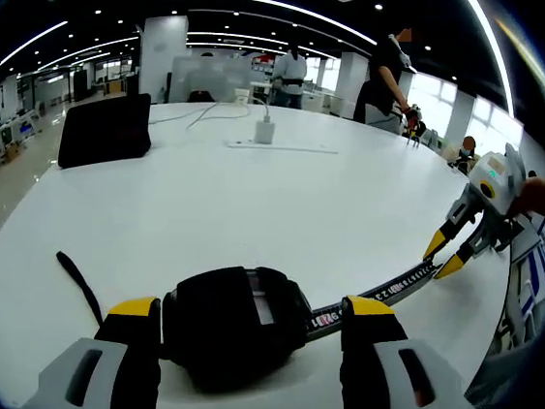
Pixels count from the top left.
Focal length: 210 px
deeper of pixel (196, 204) and pixel (145, 63)	pixel (145, 63)
farther from viewpoint pixel (353, 124) vs pixel (140, 50)	pixel (140, 50)
closer to camera (pixel (222, 232) vs pixel (183, 67))	pixel (222, 232)
pixel (155, 87) z-depth	350.2 centimetres
distance from pixel (196, 204) to pixel (222, 232)	6.5 centimetres
